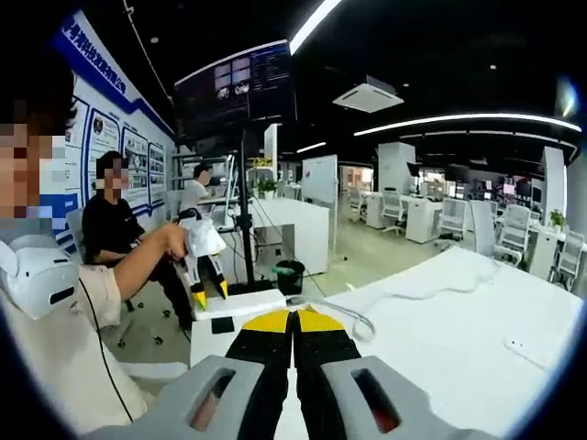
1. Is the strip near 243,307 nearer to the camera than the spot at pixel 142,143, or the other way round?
The strip near 243,307
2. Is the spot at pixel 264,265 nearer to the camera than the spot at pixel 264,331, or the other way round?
The spot at pixel 264,331
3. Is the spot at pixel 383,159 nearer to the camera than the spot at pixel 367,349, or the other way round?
The spot at pixel 367,349
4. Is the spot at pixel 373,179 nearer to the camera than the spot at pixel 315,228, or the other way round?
The spot at pixel 315,228
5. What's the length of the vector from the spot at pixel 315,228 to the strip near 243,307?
165 cm
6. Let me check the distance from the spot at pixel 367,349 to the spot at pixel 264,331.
32 cm
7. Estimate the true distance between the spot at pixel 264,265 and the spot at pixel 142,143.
263 cm
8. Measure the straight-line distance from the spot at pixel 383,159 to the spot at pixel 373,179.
67 cm
